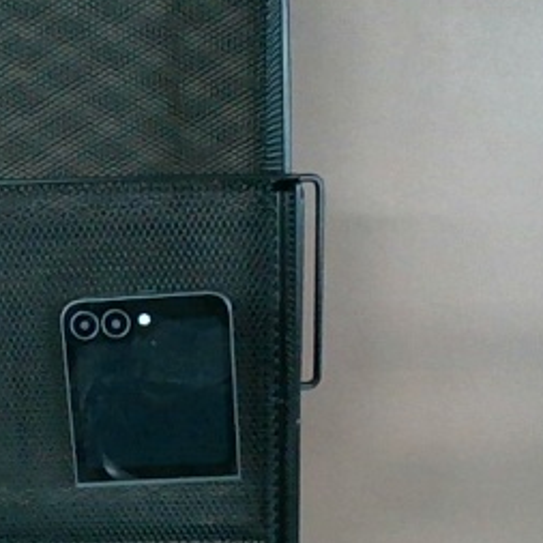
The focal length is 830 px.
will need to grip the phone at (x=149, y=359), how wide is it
0.071m
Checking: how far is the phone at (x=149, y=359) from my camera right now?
0.351m
